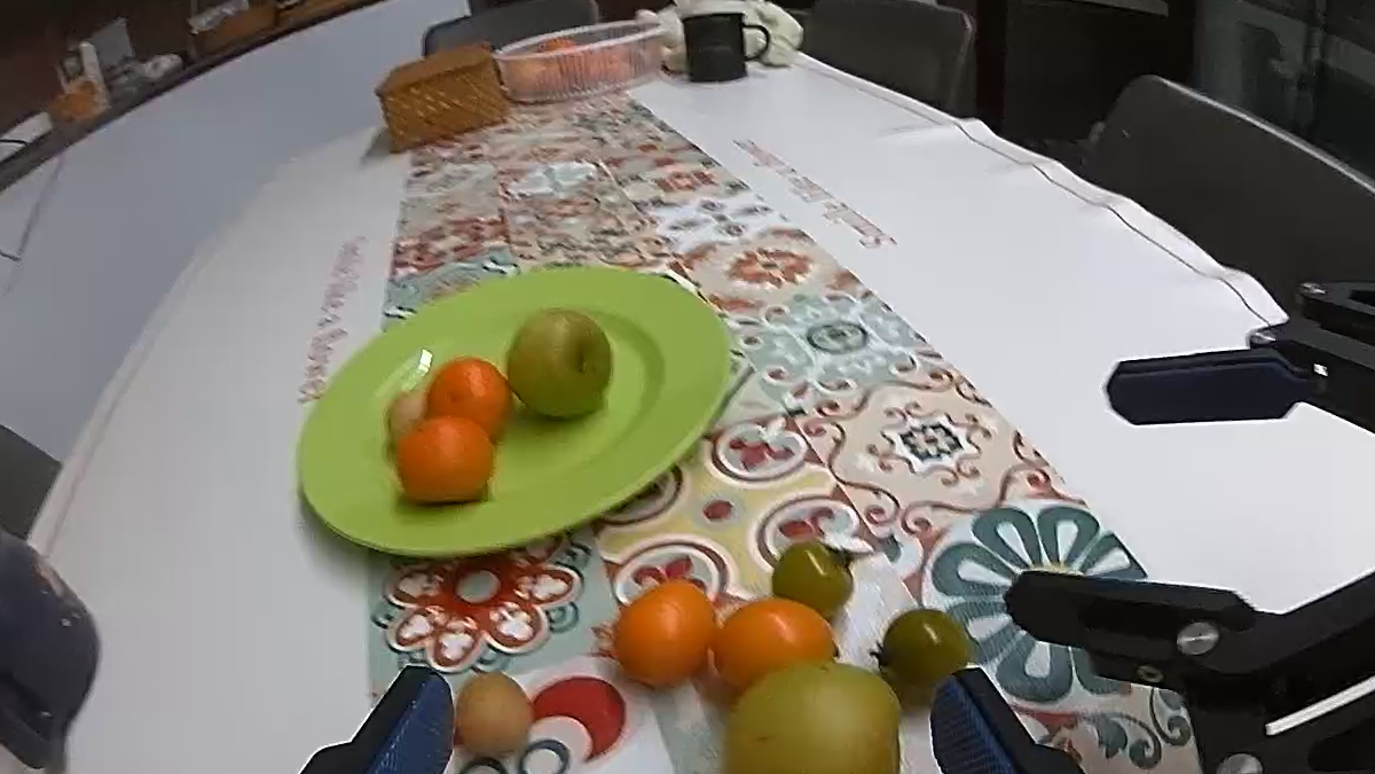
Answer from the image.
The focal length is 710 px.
Q: Does the green apple seen at (560,364) surpass 9.2 centimetres in width? Yes or no?
A: no
Q: Please report the distance between the lens and the small tan fruit seen at (492,713). Measure in centimetres. Round it.
A: 20
Q: Could you estimate how far the black mug seen at (719,43) is from the camera? Measure in centimetres. Round it.
A: 80
Q: Next: the green plate seen at (587,490) or the wicker box seen at (444,94), which is closer to the camera?
A: green plate
Q: The green apple seen at (560,364) or the big yellow-green apple seen at (812,750): which one is nearer the camera?
A: big yellow-green apple
